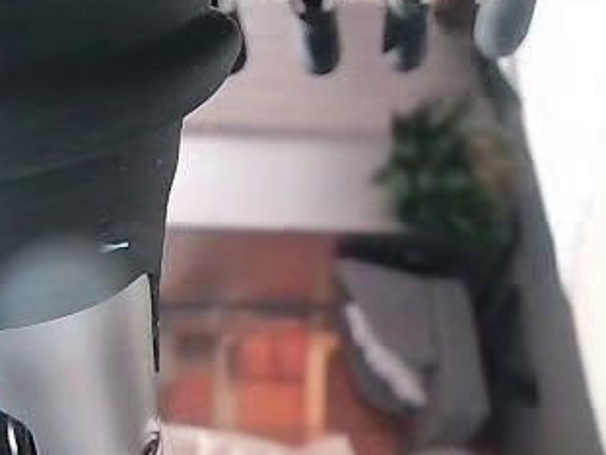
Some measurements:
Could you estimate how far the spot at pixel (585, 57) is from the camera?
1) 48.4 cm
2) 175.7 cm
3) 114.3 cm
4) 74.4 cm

4

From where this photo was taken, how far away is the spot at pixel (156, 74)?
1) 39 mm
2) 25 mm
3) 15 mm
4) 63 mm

4

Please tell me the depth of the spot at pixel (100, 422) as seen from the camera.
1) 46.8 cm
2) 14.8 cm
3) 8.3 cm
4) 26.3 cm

3

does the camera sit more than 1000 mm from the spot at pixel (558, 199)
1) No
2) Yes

1

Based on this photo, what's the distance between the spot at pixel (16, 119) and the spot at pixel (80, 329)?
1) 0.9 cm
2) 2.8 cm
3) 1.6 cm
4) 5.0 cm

2

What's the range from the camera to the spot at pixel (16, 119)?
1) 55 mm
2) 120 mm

1

